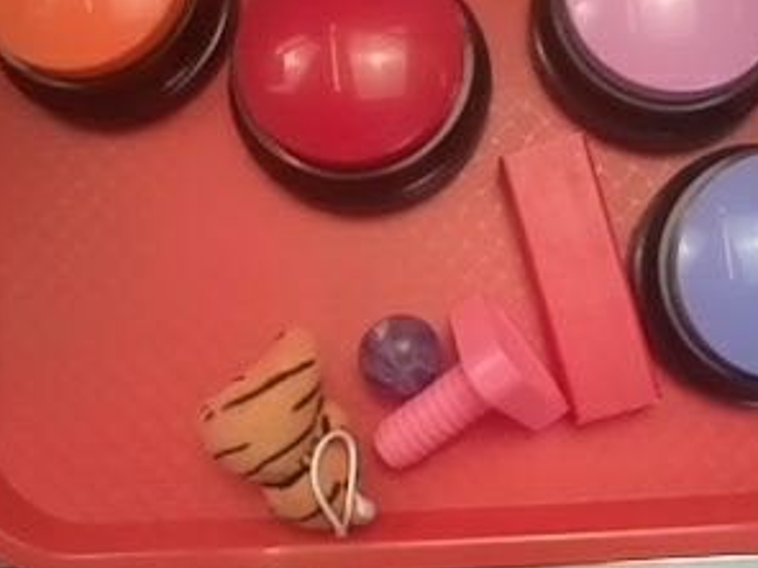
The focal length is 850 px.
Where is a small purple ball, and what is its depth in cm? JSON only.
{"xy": [400, 354], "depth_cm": 26.3}
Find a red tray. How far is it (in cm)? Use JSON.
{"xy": [98, 272], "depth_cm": 28.6}
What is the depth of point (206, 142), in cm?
28.6
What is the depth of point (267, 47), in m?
0.25
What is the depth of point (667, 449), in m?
0.28
